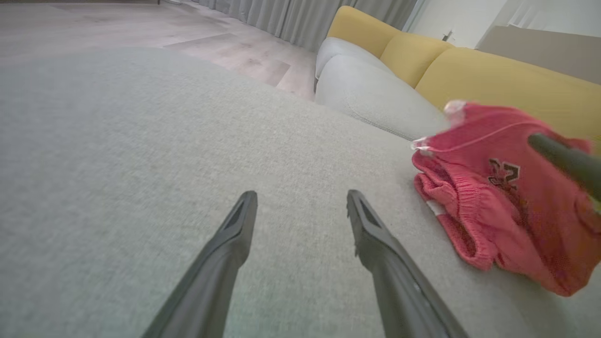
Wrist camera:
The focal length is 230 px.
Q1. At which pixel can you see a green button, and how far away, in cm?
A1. I can't see the green button here.

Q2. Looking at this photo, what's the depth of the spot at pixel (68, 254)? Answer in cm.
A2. 11.4 cm

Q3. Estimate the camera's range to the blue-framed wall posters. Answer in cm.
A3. I can't see the blue-framed wall posters here.

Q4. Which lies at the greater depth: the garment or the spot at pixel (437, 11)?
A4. the spot at pixel (437, 11)

